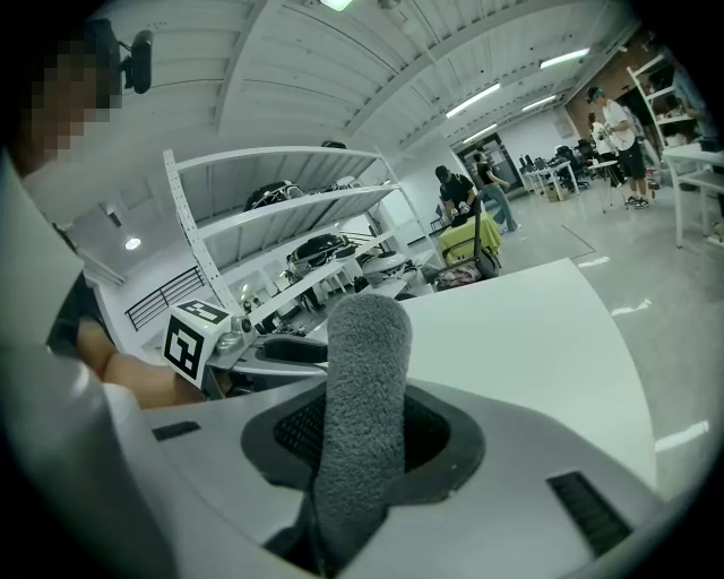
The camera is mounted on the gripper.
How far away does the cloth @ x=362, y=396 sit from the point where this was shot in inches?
2.5 inches
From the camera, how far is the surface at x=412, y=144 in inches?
129.3 inches
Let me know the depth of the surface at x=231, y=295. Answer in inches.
22.5 inches
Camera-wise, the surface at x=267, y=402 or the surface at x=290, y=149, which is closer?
the surface at x=267, y=402
